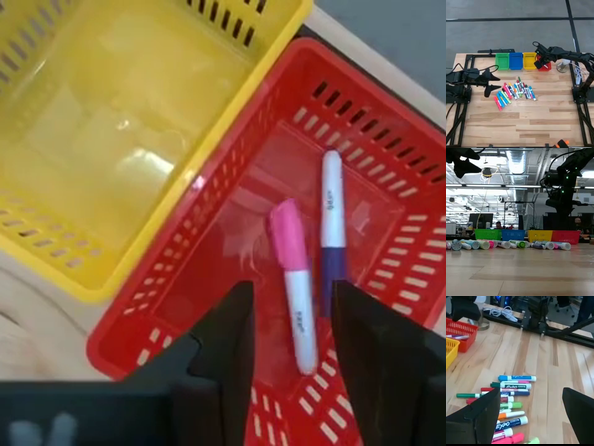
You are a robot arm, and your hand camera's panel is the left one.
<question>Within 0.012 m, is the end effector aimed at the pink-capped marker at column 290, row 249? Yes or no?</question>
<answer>No.</answer>
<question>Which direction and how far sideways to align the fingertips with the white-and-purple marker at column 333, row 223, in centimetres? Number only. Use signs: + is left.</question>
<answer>-3.0</answer>
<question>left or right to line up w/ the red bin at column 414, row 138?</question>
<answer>right</answer>
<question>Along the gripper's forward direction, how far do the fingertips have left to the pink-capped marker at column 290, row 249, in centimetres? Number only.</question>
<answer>9.2</answer>
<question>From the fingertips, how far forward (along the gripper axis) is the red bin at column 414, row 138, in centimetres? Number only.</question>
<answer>8.3</answer>
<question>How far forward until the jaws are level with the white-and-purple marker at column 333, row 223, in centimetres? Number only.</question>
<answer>9.8</answer>
